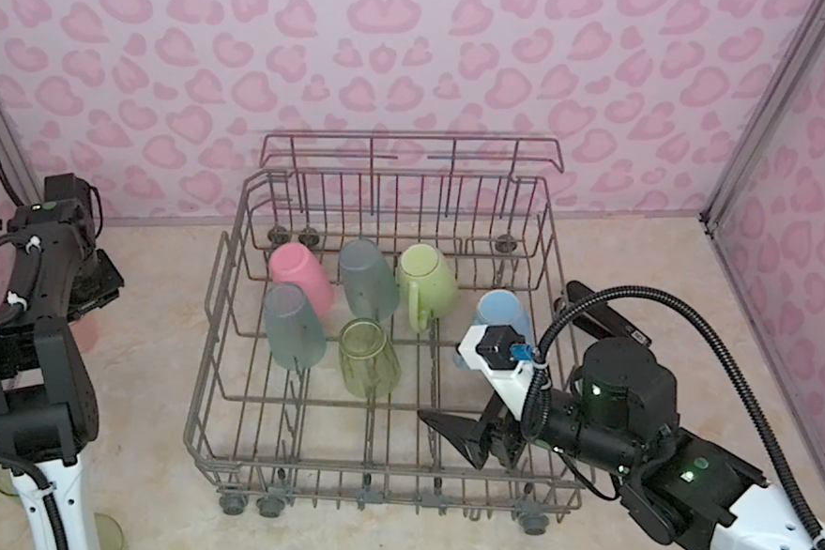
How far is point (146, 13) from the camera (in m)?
0.976
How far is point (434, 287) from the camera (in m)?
0.973
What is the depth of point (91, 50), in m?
1.014
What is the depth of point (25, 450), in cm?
63.9
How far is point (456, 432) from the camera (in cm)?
65.4
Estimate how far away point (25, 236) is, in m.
0.747
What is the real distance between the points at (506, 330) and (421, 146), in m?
0.613
